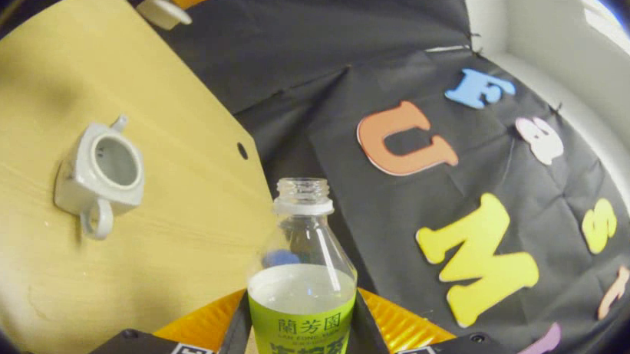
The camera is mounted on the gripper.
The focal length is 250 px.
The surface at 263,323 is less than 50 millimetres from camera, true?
nope

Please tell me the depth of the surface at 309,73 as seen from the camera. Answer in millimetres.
Around 899 millimetres.

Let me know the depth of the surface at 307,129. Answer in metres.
Looks like 0.838 metres.

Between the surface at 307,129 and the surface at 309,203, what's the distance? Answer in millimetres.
Just about 748 millimetres.

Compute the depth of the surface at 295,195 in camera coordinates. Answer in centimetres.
The camera is 12.1 centimetres from the surface at 295,195.

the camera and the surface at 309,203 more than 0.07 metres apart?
yep

